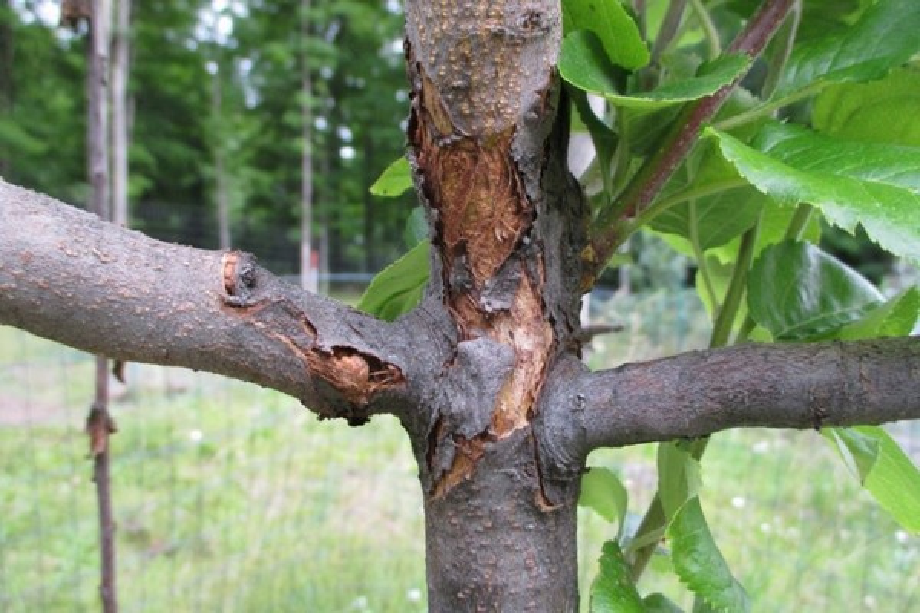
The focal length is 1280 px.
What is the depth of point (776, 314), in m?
0.563
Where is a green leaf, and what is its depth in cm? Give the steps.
Position in the image: (601, 74)
Opposite edges: (558, 65), (739, 75)
Apparent span = √((739 − 558)² + (75 − 65)²) = 181 px
True span ≈ 6.9 cm
Depth = focal length × true span ÷ apparent span = 1280 × 6.9 ÷ 181 = 48.8 cm
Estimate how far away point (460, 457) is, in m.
0.497
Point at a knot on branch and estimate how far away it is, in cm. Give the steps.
Position in the image: (239, 278)
Opposite edges: (238, 305), (239, 252)
Apparent span = √((239 − 238)² + (305 − 252)²) = 53 px
True span ≈ 2.0 cm
Depth = focal length × true span ÷ apparent span = 1280 × 2.0 ÷ 53 = 48.3 cm
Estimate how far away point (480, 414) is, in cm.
49.3
